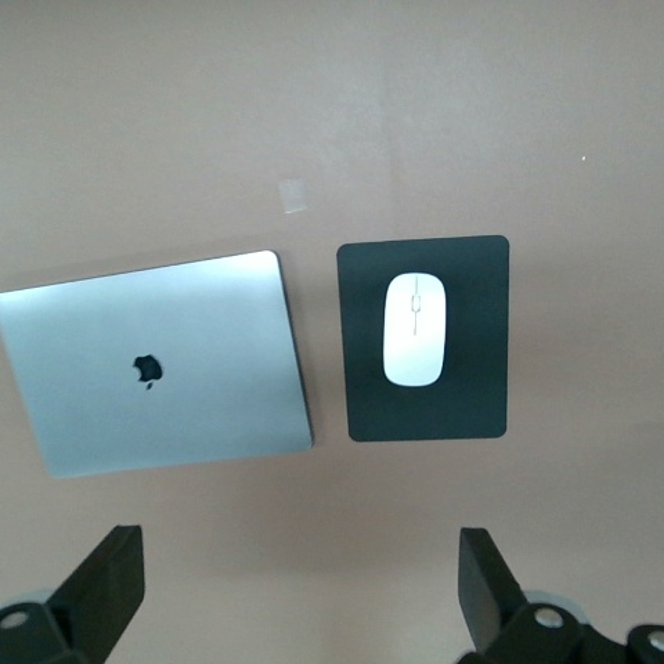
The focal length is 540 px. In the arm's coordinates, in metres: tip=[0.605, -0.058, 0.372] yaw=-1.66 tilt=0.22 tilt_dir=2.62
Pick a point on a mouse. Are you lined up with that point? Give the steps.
Mouse: pixel (417, 293)
Where the gripper would land: (360, 291)
Error right in the image ≈ 0.054 m
Error up in the image ≈ 0.000 m
Image right, in the arm's axes = (cos(yaw), sin(yaw)) = (cos(-1.66), sin(-1.66)) = (-0.089, -0.996)
Image up, in the arm's axes = (-sin(yaw), cos(yaw)) = (0.996, -0.089)
Move = error right * image right + error up * image up = 0.054 * (-0.089, -0.996) + 0.000 * (0.996, -0.089) = (-0.005, -0.054) m
Target = tip + move = (0.605, -0.058) + (-0.005, -0.054) = (0.600, -0.112) m
Length of the move = sqrt((-0.005)^2 + (-0.054)^2) = 0.054 m
Lined up (within 0.02 m)? 0.054 >= 0.02, so no
